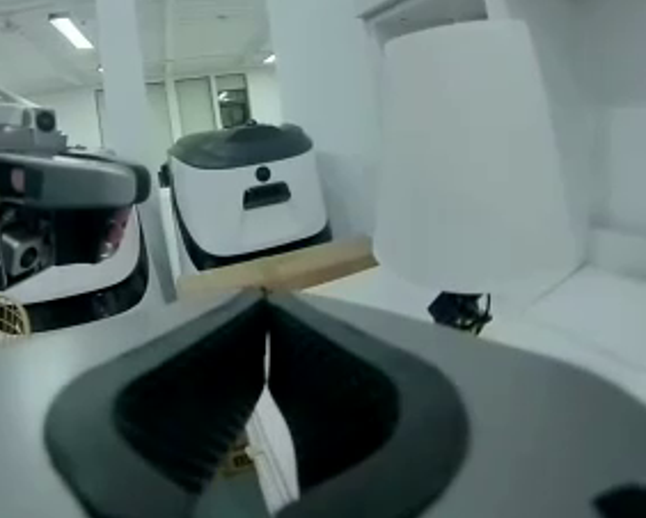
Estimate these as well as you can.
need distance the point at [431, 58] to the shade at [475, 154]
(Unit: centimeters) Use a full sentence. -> The direct distance between the point at [431, 58] and the shade at [475, 154] works out to 7.0 cm.
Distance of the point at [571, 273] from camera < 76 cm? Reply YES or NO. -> YES
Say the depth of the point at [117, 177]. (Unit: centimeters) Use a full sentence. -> The camera sees the point at [117, 177] at a depth of 18.5 cm.
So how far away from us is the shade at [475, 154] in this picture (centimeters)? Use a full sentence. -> The shade at [475, 154] lies at roughly 20.4 cm from the camera.
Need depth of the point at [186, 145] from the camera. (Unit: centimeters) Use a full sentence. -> From the lens, the point at [186, 145] is about 110.6 cm away.
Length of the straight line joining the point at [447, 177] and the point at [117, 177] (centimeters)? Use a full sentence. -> The point at [117, 177] lies at a distance from the point at [447, 177] of about 21.0 cm.
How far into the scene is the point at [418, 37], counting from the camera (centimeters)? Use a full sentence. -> The point at [418, 37] lies at roughly 19.7 cm from the camera.
